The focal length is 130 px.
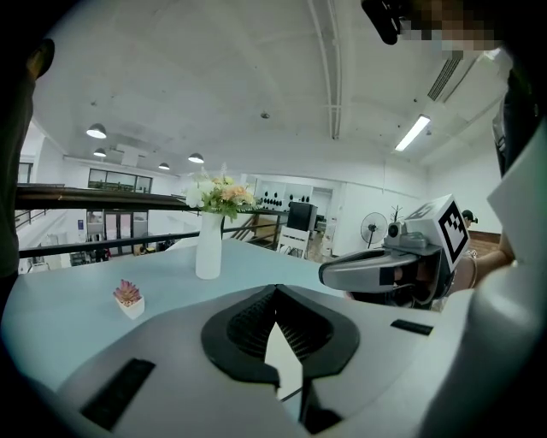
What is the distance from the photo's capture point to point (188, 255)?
53.5 centimetres

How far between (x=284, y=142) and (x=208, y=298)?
14.309ft

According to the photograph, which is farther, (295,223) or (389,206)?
(389,206)

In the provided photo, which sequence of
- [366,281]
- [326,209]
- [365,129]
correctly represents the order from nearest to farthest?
[366,281] → [365,129] → [326,209]

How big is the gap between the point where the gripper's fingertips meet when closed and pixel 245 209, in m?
0.345

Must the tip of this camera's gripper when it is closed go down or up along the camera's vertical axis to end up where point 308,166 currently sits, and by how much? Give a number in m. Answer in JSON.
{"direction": "up", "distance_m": 1.612}

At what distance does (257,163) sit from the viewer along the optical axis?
13.199 ft

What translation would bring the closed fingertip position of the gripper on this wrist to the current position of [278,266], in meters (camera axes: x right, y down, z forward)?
(0.018, 0.184, 0.526)

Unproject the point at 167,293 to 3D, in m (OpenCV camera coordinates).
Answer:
(-0.299, 0.208, 0.272)

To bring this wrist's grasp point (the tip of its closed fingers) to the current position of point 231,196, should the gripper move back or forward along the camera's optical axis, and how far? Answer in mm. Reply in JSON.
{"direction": "forward", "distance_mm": 271}

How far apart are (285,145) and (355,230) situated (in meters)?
3.217

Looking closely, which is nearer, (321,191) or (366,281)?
(366,281)

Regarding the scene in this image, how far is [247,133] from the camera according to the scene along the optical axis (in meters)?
3.975

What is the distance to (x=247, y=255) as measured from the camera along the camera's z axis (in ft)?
2.323

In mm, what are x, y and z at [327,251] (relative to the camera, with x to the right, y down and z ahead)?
(1566, 911, 3476)

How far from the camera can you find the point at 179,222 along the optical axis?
192.08 inches

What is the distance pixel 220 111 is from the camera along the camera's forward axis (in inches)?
106.30

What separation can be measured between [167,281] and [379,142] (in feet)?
15.495

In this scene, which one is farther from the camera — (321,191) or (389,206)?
(321,191)

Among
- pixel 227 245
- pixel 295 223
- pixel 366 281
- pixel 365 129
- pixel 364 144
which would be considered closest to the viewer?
pixel 366 281

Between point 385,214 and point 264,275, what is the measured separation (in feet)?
12.065

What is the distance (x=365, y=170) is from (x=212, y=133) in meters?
5.029

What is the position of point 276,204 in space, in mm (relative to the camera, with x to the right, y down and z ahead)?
(148, -696, 5774)

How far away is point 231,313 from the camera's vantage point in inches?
2.37

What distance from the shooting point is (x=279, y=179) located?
17.292 ft

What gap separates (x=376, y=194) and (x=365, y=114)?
198.8 cm

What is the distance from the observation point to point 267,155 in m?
3.896
